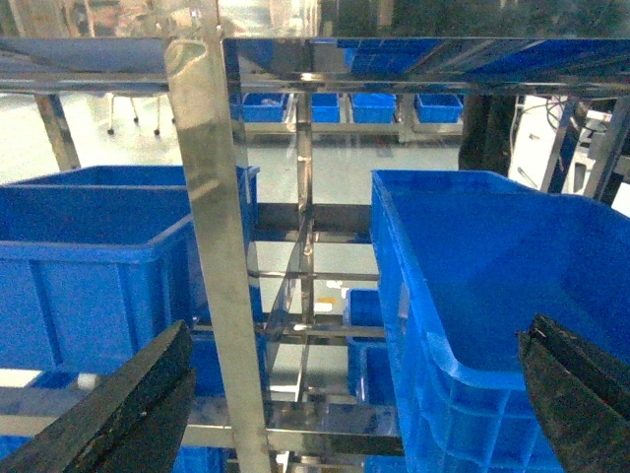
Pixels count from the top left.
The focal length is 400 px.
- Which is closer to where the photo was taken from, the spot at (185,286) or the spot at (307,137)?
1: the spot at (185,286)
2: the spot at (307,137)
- 1
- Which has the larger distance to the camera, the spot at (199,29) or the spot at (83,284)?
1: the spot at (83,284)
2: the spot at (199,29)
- 1
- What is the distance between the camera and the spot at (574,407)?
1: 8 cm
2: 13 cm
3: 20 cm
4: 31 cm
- 1
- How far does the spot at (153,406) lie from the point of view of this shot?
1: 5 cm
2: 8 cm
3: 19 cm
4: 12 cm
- 2
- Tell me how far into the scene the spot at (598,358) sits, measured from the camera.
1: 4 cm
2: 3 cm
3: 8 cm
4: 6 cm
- 3
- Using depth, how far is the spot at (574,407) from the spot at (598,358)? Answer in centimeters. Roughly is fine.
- 1 cm
